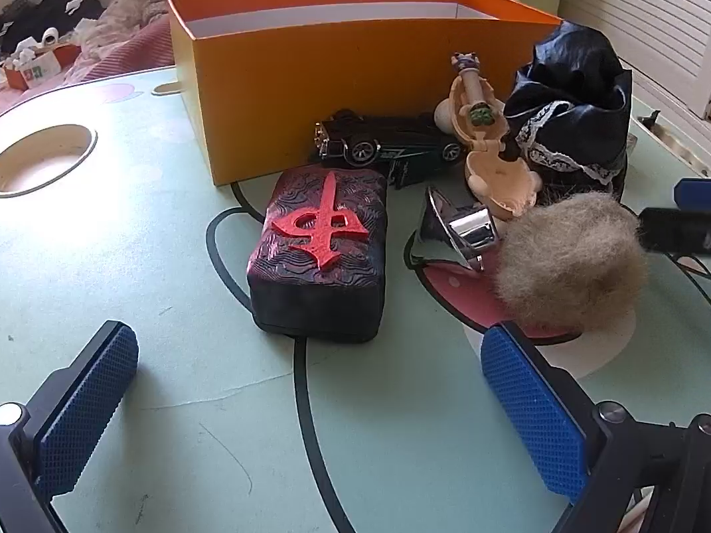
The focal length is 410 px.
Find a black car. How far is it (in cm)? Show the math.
Position in the image: (390, 147)
Edges: (386, 176), (390, 116)
Apparent size = sqrt((390 - 386)**2 + (176 - 116)**2) = 60 px
Physical size ~ 2.6 cm
Depth = focal length * physical size / apparent size = 410 * 2.6 / 60 = 17.8 cm
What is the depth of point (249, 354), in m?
0.115
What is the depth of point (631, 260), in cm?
9.0
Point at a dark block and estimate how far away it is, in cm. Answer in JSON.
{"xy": [320, 256], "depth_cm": 10.8}
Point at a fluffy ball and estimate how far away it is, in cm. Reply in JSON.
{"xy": [569, 269], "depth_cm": 9.9}
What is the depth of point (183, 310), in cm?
12.8
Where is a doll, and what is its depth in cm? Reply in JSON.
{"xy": [569, 110], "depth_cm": 12.1}
